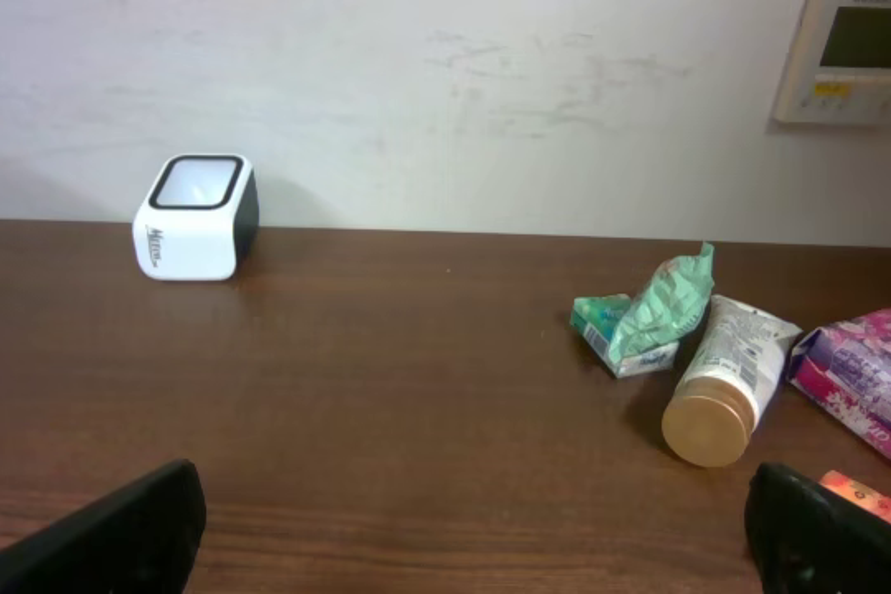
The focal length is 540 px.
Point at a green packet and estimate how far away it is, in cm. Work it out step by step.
Pixel: (631, 329)
Edges: (592, 346), (708, 296)
Size in the image = sqrt((708 - 592)^2 + (346 - 296)^2) = 126 px
Real size ≈ 9.2 cm
Distance from the camera = focal length * real size / size in the image = 540 * 9.2 / 126 = 39.4 cm
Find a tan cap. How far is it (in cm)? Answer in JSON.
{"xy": [705, 428], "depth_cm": 31.4}
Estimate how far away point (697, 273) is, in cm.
36.5
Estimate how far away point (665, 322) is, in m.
0.363
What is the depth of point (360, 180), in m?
0.605
